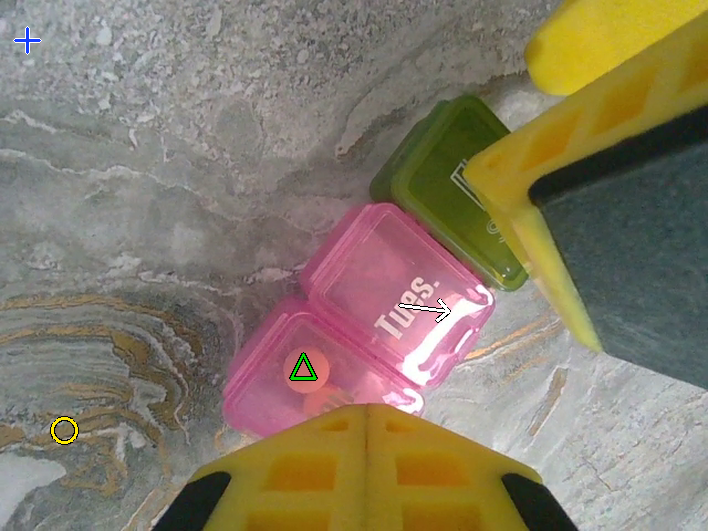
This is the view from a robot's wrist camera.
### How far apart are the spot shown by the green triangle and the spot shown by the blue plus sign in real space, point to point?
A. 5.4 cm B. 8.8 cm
B

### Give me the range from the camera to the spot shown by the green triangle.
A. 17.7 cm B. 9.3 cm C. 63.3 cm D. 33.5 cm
B

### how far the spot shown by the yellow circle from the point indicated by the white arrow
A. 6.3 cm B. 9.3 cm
B

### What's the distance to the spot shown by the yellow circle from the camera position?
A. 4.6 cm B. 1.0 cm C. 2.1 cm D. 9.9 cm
D

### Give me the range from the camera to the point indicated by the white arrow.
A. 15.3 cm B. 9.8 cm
B

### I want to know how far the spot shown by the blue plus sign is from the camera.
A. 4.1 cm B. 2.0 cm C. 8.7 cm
C

